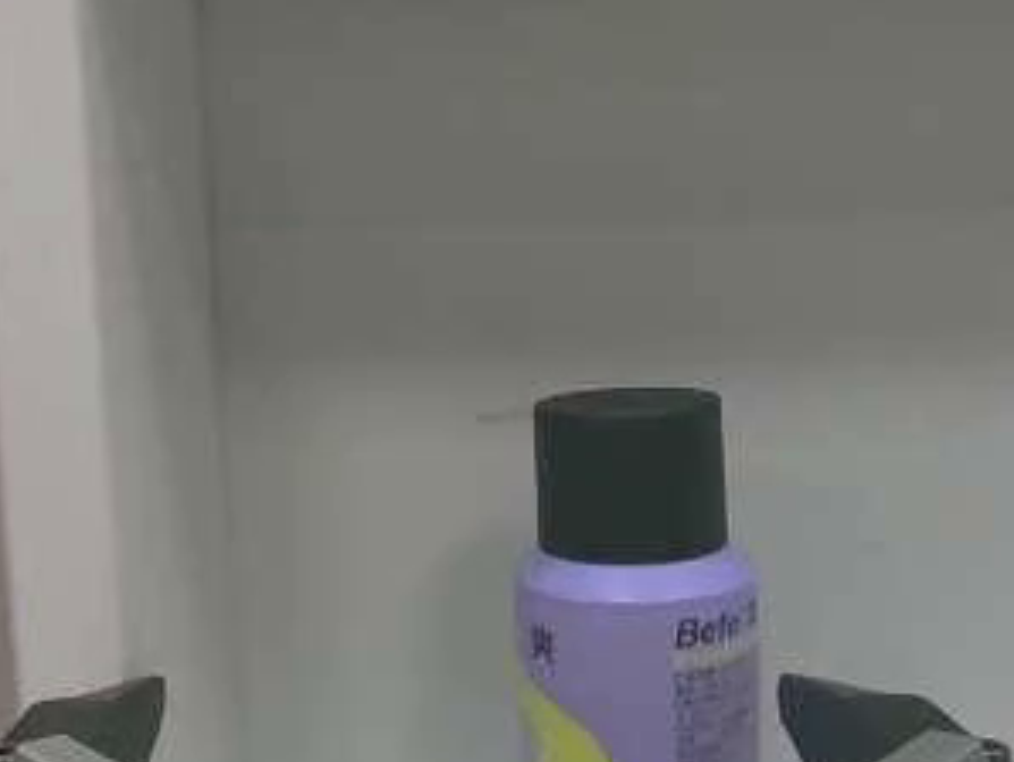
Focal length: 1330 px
How wide is the black cap, for grasping purposes (mm)? A rough figure will do.
32mm

Say the depth of the black cap. I need it in mm. A rough figure will do.
227mm

